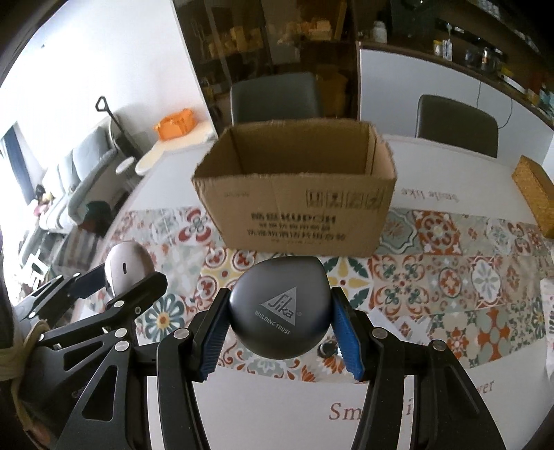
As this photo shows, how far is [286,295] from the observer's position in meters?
0.097

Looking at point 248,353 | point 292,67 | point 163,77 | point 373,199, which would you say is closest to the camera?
point 373,199

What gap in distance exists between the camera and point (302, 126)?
11.27 inches

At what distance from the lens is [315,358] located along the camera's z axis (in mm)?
235

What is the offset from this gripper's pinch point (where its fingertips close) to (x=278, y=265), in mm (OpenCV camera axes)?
(-2, -23, -23)

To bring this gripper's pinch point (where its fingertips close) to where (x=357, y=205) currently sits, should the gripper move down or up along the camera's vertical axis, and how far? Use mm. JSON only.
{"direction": "up", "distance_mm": 71}

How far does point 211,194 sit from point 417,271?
0.306 metres

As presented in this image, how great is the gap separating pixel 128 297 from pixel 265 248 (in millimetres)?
234

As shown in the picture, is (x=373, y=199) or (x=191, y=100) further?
(x=191, y=100)

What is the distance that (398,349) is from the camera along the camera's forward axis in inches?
2.38

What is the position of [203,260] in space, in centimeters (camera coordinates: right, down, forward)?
(-13.1, 3.7, 34.7)

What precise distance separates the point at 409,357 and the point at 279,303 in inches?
2.44

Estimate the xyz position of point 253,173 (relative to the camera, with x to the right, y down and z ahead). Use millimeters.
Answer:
(-49, -119, 376)

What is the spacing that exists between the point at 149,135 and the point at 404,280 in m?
2.140

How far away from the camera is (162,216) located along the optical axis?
1.438 ft

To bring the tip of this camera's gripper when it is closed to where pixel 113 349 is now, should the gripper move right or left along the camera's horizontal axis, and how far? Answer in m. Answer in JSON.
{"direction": "left", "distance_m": 0.066}

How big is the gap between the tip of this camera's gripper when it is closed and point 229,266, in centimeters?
21.8

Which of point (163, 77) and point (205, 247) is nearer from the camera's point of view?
point (205, 247)

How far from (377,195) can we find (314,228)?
0.289 ft

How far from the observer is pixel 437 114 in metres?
0.419

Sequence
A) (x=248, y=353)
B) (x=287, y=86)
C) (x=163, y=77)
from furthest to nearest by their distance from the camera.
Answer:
(x=163, y=77) → (x=287, y=86) → (x=248, y=353)

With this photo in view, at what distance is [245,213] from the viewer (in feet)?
0.833

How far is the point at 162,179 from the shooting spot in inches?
21.07

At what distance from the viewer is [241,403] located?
21.0cm

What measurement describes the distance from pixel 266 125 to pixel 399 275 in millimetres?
301

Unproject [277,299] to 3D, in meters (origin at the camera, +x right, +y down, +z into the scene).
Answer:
(-0.001, 0.028, 0.096)

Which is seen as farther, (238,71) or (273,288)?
(238,71)
